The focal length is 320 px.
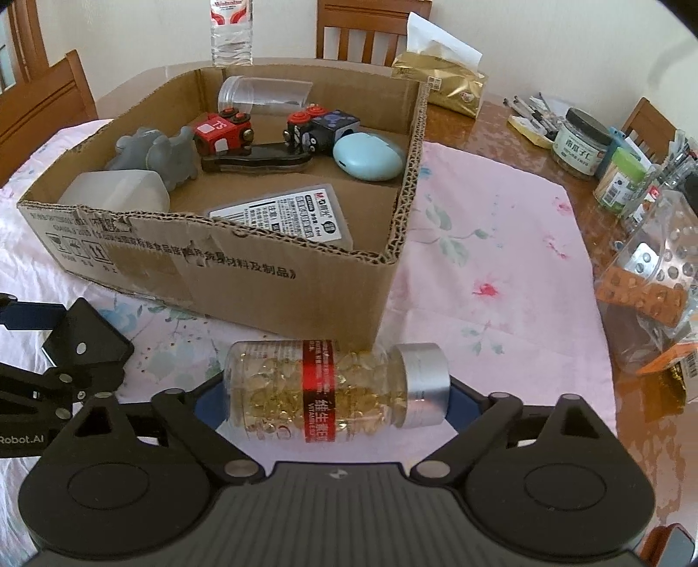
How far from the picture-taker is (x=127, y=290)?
7.08 inches

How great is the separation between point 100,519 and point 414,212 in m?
0.250

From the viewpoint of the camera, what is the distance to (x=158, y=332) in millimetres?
174

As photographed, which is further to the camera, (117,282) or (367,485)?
(117,282)

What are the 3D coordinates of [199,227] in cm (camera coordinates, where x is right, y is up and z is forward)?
(-5.2, 2.7, 11.2)

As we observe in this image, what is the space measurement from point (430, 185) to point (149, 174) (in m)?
0.222

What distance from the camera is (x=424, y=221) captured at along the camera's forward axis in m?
0.235

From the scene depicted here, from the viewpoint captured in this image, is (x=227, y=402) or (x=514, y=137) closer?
(x=227, y=402)

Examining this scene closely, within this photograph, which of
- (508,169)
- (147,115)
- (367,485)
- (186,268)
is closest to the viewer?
(367,485)

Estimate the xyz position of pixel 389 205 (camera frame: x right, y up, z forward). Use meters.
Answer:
(0.035, 0.064, 0.213)

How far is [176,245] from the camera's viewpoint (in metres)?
0.125

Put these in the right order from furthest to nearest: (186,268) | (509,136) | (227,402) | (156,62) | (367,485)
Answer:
(156,62)
(509,136)
(186,268)
(227,402)
(367,485)

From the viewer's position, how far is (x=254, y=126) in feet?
0.948

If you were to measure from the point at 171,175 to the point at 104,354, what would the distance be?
13.1 centimetres

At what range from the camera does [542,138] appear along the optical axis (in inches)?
13.42

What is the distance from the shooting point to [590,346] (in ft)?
0.594

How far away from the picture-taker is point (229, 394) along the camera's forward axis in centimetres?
11.1

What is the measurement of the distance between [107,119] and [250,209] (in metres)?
0.423

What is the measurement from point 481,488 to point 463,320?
0.500 ft

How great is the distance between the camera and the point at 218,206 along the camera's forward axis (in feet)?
0.696

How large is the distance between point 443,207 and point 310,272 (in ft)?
0.565

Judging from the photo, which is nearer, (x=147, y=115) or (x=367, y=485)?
(x=367, y=485)

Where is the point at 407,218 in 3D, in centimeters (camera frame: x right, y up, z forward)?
(2.8, 3.2, 12.5)
